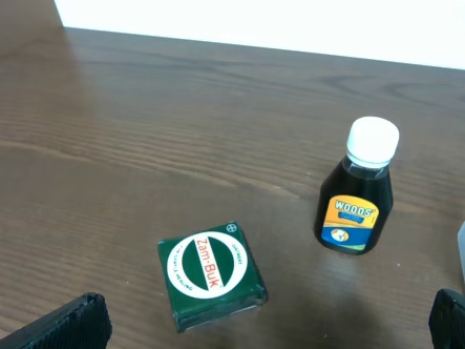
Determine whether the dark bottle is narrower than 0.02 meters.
no

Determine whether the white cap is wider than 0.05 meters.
no

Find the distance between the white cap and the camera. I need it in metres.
0.215 meters

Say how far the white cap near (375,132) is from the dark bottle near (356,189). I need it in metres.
0.042 meters

